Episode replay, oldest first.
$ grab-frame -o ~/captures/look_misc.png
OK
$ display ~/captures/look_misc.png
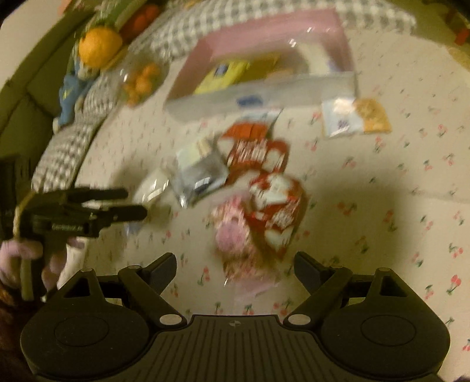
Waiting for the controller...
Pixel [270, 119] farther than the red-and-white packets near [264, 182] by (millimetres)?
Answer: 53 millimeters
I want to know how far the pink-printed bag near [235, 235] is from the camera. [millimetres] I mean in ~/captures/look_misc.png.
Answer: 184 millimeters
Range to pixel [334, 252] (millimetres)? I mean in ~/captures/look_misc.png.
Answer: 167 millimeters
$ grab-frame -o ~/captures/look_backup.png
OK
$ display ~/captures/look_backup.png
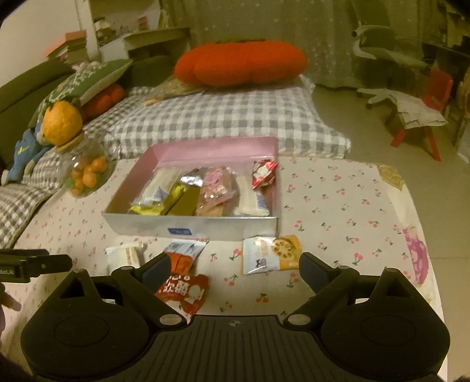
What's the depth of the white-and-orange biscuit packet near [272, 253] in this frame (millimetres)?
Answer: 245 millimeters
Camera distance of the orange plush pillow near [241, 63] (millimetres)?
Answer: 430 millimeters
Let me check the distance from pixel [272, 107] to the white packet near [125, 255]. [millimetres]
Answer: 386 millimeters
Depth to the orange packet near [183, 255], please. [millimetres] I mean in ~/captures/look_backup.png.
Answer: 246 millimeters
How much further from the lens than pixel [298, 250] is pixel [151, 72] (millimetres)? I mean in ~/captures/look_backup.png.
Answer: 520 millimeters
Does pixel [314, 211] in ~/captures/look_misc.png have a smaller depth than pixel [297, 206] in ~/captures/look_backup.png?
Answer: yes
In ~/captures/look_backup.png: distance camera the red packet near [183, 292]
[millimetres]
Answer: 206 millimeters
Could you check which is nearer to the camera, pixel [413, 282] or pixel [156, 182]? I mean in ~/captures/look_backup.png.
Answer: pixel [413, 282]
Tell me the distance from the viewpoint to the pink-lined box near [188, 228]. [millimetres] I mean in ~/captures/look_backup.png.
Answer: 275 millimeters
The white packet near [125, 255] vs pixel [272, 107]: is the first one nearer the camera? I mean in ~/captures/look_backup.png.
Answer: yes
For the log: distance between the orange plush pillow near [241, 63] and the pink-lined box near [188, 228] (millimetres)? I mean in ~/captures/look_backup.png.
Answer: 393 millimeters
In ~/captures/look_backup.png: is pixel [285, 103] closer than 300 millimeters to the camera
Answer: no
